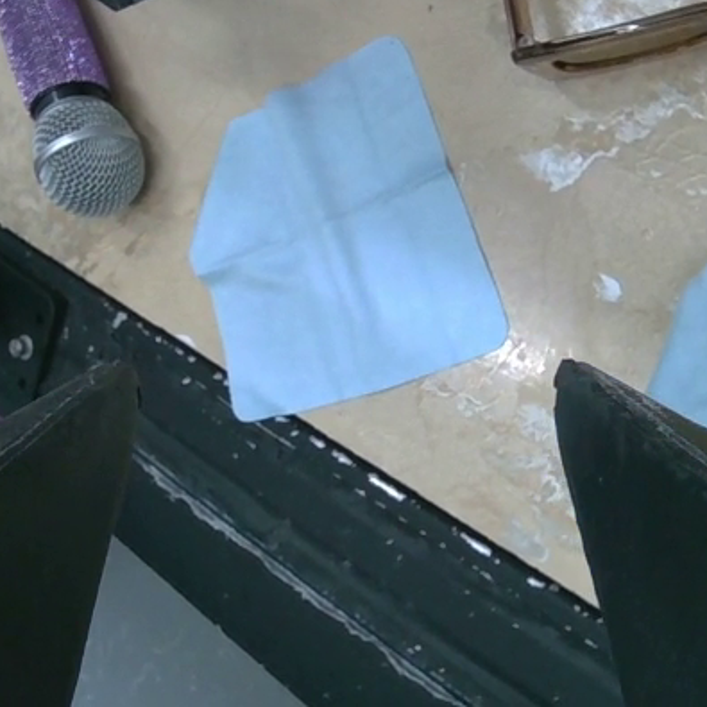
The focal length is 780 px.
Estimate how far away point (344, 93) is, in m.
0.33
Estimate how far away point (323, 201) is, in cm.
33.2
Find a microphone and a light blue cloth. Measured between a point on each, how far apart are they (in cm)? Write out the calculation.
Microphone: at (88, 147), depth ≈ 35.1 cm
Light blue cloth: at (335, 249), depth ≈ 33.1 cm
Difference across the image ≈ 12.2 cm
Depth difference = 35.1 − 33.1 = 2.0 cm
Straight-line distance = √(difference across the image² + depth difference²) = √(12.2² + 2.0²) = 12.4 cm
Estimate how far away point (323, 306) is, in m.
0.34
